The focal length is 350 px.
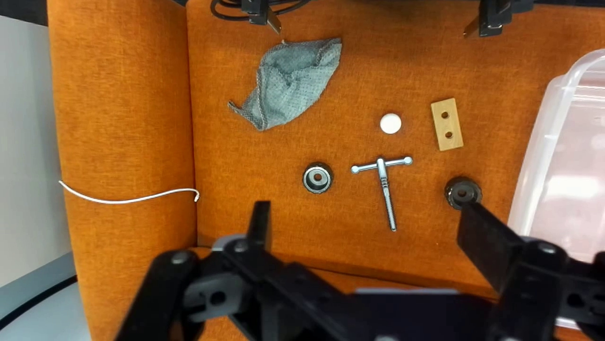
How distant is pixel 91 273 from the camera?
0.711 m

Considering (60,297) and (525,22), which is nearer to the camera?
(525,22)

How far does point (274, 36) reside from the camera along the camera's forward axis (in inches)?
25.67

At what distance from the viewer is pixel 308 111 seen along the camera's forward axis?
2.189 ft

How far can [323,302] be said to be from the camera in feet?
0.274

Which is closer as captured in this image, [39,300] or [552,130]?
[552,130]

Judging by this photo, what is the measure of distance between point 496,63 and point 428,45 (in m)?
0.116

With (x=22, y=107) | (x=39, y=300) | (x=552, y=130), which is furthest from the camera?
(x=39, y=300)

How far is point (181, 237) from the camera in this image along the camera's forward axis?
0.780 m

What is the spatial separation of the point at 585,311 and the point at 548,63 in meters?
0.608

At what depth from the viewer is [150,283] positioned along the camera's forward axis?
0.316 feet

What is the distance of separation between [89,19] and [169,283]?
2.115ft

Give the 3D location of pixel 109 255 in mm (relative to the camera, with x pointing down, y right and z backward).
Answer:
(167, -384, -694)

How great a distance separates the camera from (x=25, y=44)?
634mm

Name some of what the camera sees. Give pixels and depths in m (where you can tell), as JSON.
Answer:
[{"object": "white ball", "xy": [390, 124], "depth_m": 0.623}, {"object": "clear plastic box", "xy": [536, 156]}]

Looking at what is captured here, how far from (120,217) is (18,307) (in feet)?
2.018

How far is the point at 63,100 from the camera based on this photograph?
0.622 meters

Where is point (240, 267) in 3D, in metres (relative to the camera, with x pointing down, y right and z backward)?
(0.029, -0.019, -0.105)
